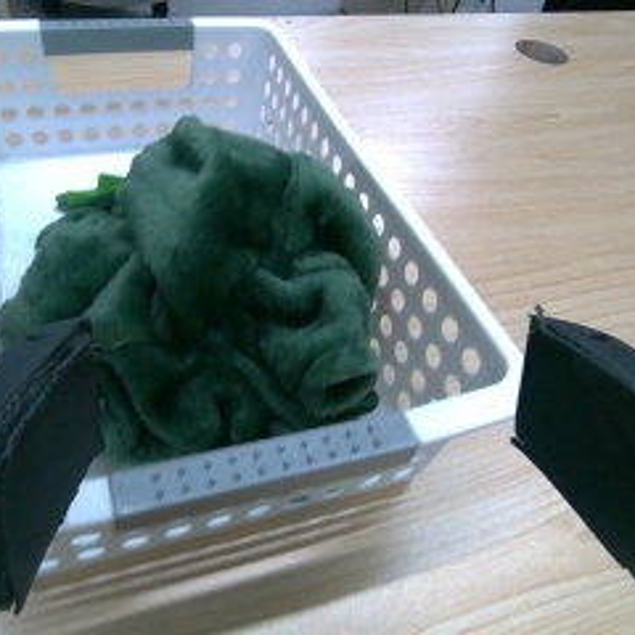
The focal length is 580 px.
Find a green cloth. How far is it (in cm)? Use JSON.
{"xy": [212, 260], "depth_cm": 18.2}
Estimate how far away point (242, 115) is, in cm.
34.9
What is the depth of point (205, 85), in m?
0.331
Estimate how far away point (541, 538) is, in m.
0.218
